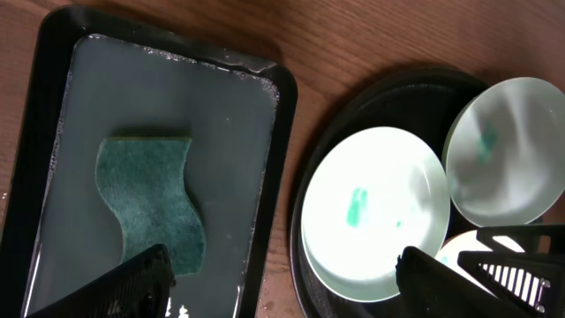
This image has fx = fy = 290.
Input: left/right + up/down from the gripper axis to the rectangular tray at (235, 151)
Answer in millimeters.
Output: The sideways and vertical offset from the gripper's axis to the rectangular tray at (235, 151) is 46 millimeters to the left and 40 millimeters down.
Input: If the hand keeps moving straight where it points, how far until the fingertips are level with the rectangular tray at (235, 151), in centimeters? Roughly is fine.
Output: 18 centimeters forward.
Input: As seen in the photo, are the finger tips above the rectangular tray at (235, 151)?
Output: No.
